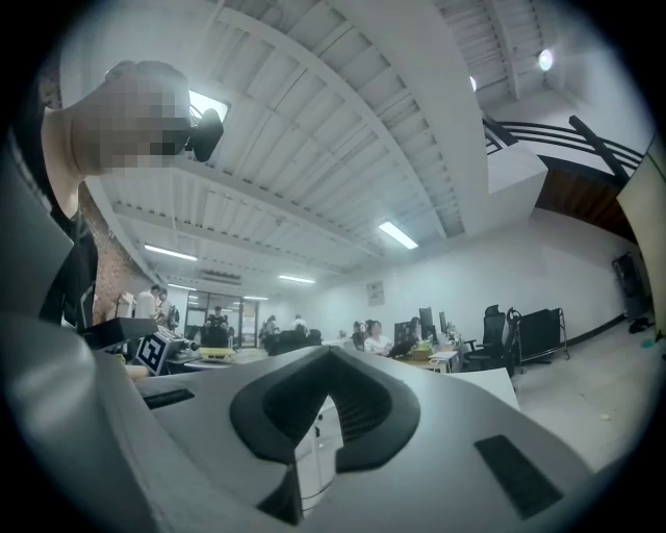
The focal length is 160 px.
Q: Pick the farther one: pixel [323, 281] or pixel [186, 218].
A: pixel [323, 281]
Q: Who is nearer to the camera, pixel [292, 180] or pixel [420, 200]?
A: Going with pixel [292, 180].
Q: camera to pixel [418, 157] distance pls
Roughly is fine.
A: About 1.7 m.
